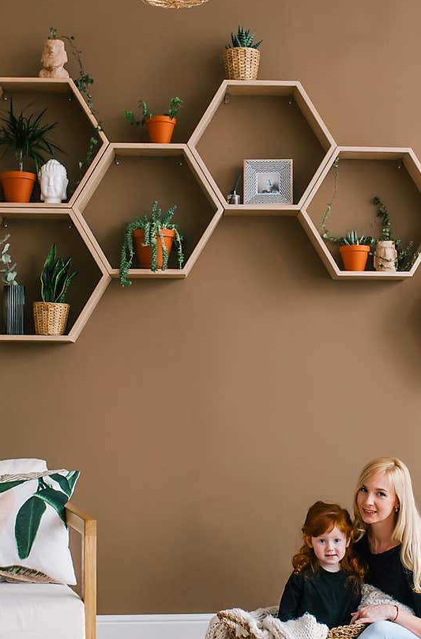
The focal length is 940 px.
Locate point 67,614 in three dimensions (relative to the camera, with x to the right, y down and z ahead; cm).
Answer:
(-43, 89, 279)

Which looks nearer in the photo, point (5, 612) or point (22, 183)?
point (5, 612)

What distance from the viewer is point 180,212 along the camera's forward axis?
12.8ft

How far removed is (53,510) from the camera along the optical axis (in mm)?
3204

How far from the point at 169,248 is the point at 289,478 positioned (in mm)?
1059

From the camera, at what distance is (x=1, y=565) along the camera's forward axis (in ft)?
10.2

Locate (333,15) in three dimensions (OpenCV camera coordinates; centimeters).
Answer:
(52, -127, 400)

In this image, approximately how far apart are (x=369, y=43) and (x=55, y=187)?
145 cm

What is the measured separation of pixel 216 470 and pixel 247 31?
1.81m

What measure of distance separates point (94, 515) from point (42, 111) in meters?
1.67

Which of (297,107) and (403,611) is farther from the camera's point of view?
(297,107)

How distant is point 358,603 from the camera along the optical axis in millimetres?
3133

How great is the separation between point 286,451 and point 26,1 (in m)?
2.13

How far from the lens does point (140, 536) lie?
379 cm

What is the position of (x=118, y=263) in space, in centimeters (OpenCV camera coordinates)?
(-37, -22, 386)

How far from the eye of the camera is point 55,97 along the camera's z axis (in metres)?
3.95

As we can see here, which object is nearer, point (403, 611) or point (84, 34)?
point (403, 611)

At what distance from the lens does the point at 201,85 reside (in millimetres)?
3955

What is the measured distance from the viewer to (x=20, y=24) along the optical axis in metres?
3.95

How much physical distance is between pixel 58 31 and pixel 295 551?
7.68ft

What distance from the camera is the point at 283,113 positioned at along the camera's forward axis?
397cm
